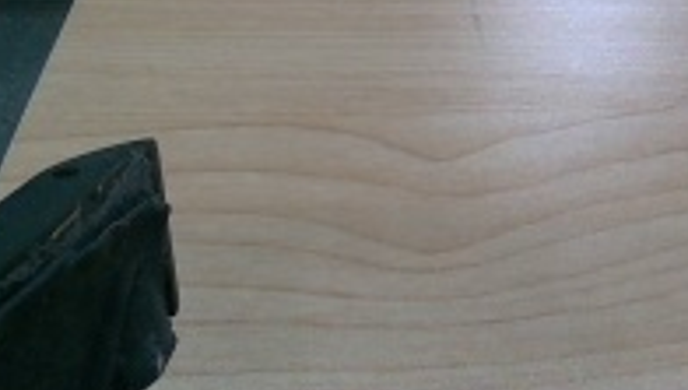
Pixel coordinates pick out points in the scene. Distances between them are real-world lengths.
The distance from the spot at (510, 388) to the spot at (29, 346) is 3.4 inches.
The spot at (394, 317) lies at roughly 5.6 inches from the camera.
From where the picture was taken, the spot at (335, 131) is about 7.0 inches away.
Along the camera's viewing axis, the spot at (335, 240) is 6.2 inches out.
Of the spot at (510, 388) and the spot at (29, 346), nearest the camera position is the spot at (29, 346).
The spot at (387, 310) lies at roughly 5.7 inches from the camera.
